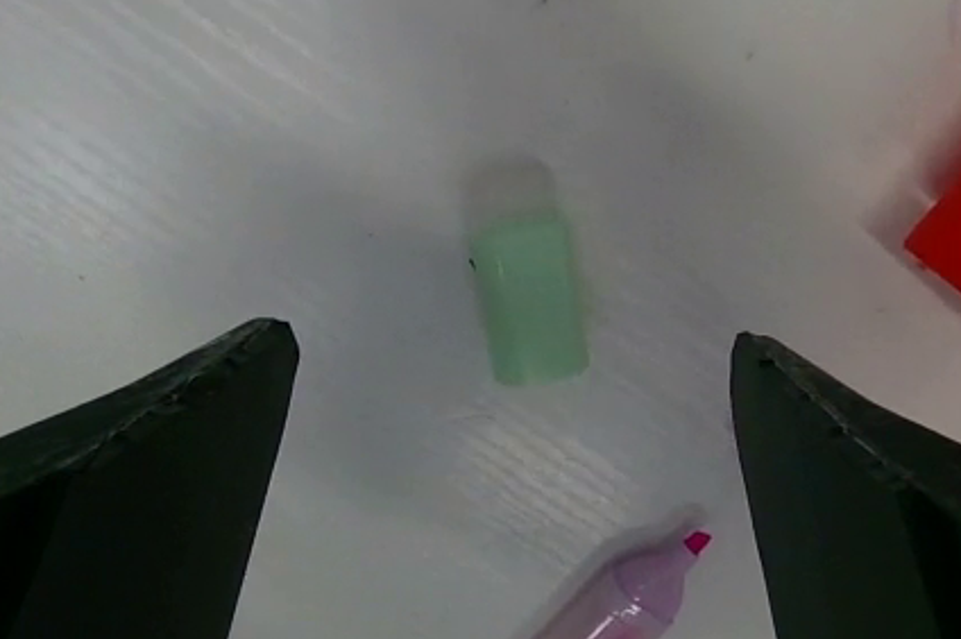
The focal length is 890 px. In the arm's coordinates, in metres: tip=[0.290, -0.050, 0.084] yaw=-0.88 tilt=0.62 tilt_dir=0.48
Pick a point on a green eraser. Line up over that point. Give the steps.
Green eraser: at (524, 261)
Spot straight below the gripper: (476, 245)
Gap right in the image ≈ 0.011 m
Gap up in the image ≈ -0.004 m
Image right, in the arm's axes = (cos(yaw), sin(yaw)) = (cos(-0.88), sin(-0.88)) = (0.637, -0.771)
Image up, in the arm's axes = (-sin(yaw), cos(yaw)) = (0.771, 0.637)
Move = gap right · image right + gap up · image up = 0.011 · (0.637, -0.771) + (-0.004) · (0.771, 0.637) = (0.004, -0.011) m
New position = tip + move = (0.290, -0.050) + (0.004, -0.011) = (0.294, -0.061) m
Distance to move = √(0.004² + (-0.011)²) = 0.012 m
Lined up to begin with (within 0.02 m)? 0.012 < 0.02, so yes
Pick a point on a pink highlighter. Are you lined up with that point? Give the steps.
Pink highlighter: at (624, 608)
Spot straight below the gripper: (476, 245)
Gap right in the image ≈ 0.040 m
Gap up in the image ≈ -0.108 m
Image right, in the arm's axes = (cos(yaw), sin(yaw)) = (cos(-0.88), sin(-0.88)) = (0.637, -0.771)
Image up, in the arm's axes = (-sin(yaw), cos(yaw)) = (0.771, 0.637)
Move = gap right · image right + gap up · image up = 0.040 · (0.637, -0.771) + (-0.108) · (0.771, 0.637) = (-0.058, -0.100) m
New position = tip + move = (0.290, -0.050) + (-0.058, -0.100) = (0.232, -0.150) m
Distance to move = √((-0.058)² + (-0.100)²) = 0.116 m
Lined up (within 0.02 m)? 0.116 ≥ 0.02, so no
